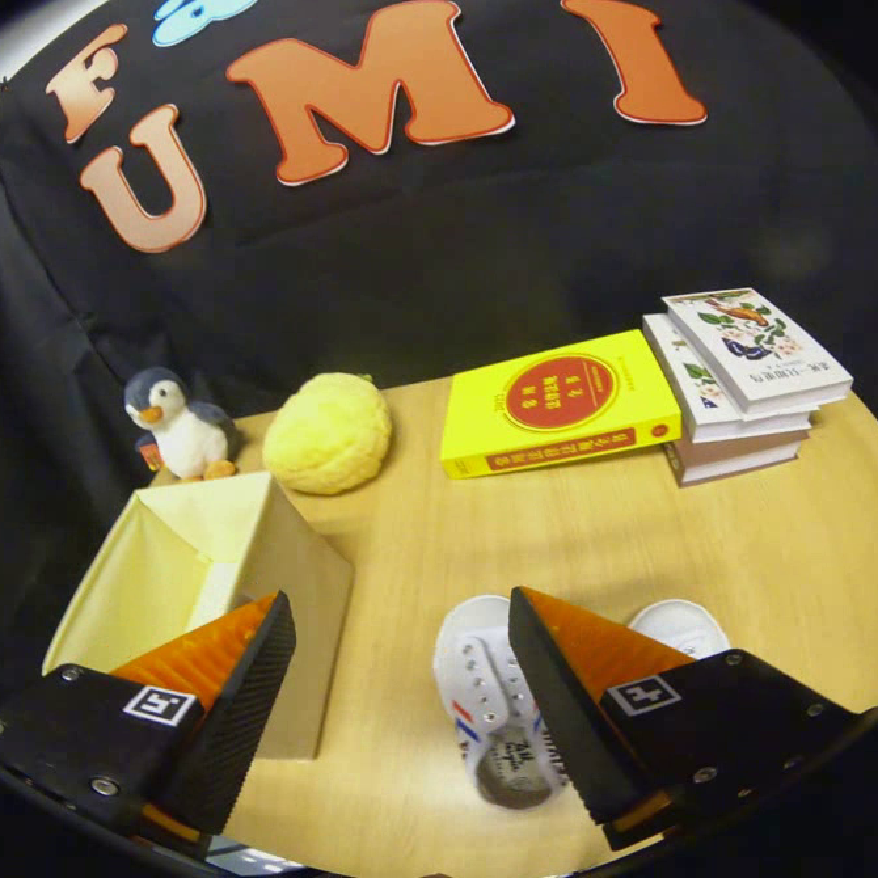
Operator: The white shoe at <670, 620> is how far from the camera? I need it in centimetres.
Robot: 23.0cm
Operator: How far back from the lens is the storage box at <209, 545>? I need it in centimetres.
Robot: 44.4cm
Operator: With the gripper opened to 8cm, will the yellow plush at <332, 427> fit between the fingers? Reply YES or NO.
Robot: NO
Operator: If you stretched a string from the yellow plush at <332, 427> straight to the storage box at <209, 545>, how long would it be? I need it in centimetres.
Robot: 21.5cm
